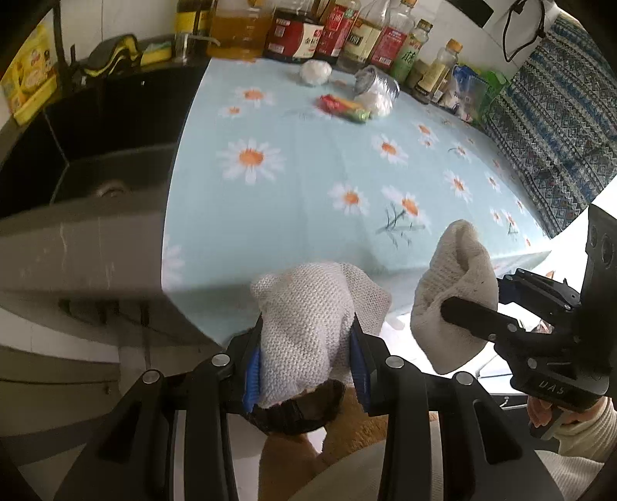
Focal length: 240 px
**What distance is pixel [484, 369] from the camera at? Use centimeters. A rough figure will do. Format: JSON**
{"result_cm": 112}

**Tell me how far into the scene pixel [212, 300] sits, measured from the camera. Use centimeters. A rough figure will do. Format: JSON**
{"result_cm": 16}

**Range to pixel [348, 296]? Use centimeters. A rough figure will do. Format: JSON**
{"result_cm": 12}

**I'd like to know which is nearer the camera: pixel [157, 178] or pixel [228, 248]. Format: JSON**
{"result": "pixel [228, 248]"}

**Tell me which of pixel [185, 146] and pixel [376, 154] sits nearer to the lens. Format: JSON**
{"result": "pixel [185, 146]"}

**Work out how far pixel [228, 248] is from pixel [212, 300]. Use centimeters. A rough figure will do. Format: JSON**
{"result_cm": 4}

